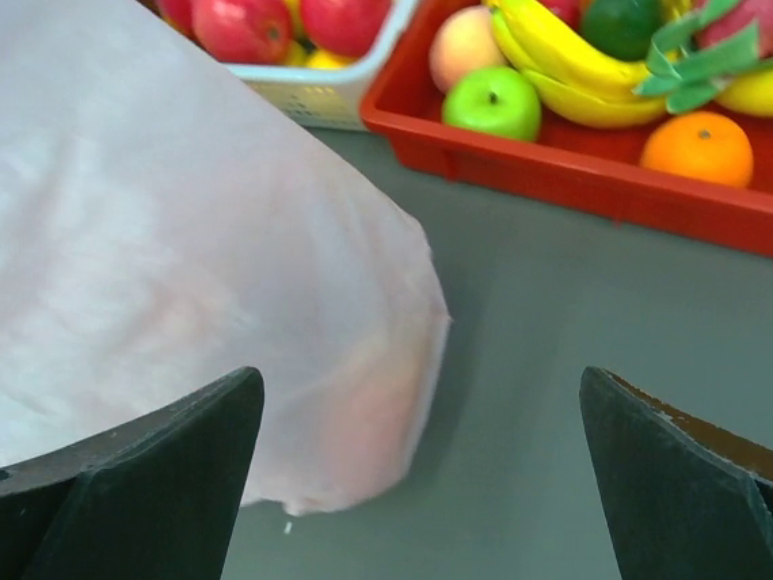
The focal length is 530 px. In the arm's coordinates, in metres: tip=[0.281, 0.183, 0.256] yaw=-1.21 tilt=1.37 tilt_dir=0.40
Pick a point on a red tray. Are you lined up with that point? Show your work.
Red tray: pixel (579, 168)
Going straight down, the gripper lands at: (486, 500)
Error right in the image ≈ 0.080 m
Error up in the image ≈ 0.203 m
Image right, in the arm's axes = (cos(yaw), sin(yaw)) = (cos(-1.21), sin(-1.21)) = (0.353, -0.936)
Image up, in the arm's axes = (-sin(yaw), cos(yaw)) = (0.936, 0.353)
Move = error right × image right + error up × image up = 0.080 × (0.353, -0.936) + 0.203 × (0.936, 0.353) = (0.218, -0.003) m
Goal = tip + move = (0.281, 0.183) + (0.218, -0.003) = (0.499, 0.180) m
Length of the move = √(0.218² + (-0.003)²) = 0.218 m
Lined up (within 0.02 m)? 0.218 ≥ 0.02, so no
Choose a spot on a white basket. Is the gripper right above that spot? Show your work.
White basket: pixel (320, 98)
Going straight down, the gripper lands at: (486, 500)
Error right in the image ≈ -0.124 m
Error up in the image ≈ 0.325 m
Image right, in the arm's axes = (cos(yaw), sin(yaw)) = (cos(-1.21), sin(-1.21)) = (0.353, -0.936)
Image up, in the arm's axes = (-sin(yaw), cos(yaw)) = (0.936, 0.353)
Move = error right × image right + error up × image up = -0.124 × (0.353, -0.936) + 0.325 × (0.936, 0.353) = (0.260, 0.231) m
Goal = tip + move = (0.281, 0.183) + (0.260, 0.231) = (0.541, 0.414) m
Length of the move = √(0.260² + 0.231²) = 0.348 m
Lined up (within 0.02 m)? 0.348 ≥ 0.02, so no
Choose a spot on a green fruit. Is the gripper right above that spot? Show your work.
Green fruit: pixel (625, 15)
Going straight down, the gripper lands at: (486, 500)
Error right in the image ≈ 0.129 m
Error up in the image ≈ 0.331 m
Image right, in the arm's axes = (cos(yaw), sin(yaw)) = (cos(-1.21), sin(-1.21)) = (0.353, -0.936)
Image up, in the arm's axes = (-sin(yaw), cos(yaw)) = (0.936, 0.353)
Move = error right × image right + error up × image up = 0.129 × (0.353, -0.936) + 0.331 × (0.936, 0.353) = (0.355, -0.004) m
Goal = tip + move = (0.281, 0.183) + (0.355, -0.004) = (0.636, 0.179) m
Length of the move = √(0.355² + (-0.004)²) = 0.355 m
Lined up (within 0.02 m)? 0.355 ≥ 0.02, so no
